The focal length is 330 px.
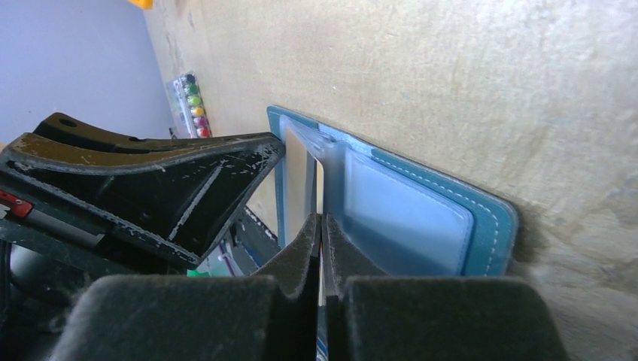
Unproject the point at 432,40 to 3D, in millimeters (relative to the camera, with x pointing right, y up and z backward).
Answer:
(31, 42, -93)

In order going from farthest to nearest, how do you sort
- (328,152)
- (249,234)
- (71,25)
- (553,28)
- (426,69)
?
(71,25)
(249,234)
(328,152)
(426,69)
(553,28)

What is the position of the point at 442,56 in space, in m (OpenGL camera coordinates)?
(0.033, 0.037, -0.092)

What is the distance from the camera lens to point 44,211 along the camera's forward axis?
140mm

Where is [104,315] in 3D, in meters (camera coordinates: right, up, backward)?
(-0.021, -0.013, -0.031)

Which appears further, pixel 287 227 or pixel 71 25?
pixel 71 25

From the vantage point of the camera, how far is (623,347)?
7.5 cm

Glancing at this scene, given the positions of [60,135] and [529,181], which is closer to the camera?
[529,181]

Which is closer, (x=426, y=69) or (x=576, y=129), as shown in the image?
(x=576, y=129)

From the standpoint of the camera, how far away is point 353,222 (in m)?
0.151

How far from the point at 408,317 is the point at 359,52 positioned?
0.358 ft

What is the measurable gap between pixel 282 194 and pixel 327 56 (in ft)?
0.360

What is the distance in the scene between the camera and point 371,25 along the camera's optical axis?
0.366 ft

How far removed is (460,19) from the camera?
0.276ft

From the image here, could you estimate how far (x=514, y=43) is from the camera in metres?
0.075

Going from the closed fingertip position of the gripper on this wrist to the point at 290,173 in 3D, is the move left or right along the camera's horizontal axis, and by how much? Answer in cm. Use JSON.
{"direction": "left", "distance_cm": 1.9}

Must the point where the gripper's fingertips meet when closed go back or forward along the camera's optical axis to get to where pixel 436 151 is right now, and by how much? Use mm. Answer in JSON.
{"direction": "back", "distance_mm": 46}

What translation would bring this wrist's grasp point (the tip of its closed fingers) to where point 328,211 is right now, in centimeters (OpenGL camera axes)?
(0.3, 0.3, -1.1)

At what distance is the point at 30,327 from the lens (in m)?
0.167

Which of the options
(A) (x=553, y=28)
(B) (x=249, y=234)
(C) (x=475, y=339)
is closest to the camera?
(C) (x=475, y=339)

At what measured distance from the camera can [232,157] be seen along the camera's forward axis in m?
0.177

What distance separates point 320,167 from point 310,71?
0.046m

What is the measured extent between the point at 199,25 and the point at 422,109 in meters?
0.257

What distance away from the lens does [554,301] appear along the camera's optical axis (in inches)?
3.36

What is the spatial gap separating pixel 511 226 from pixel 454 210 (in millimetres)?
18

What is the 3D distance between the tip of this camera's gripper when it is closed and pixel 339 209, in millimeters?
11

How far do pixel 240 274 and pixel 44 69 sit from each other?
1.576ft
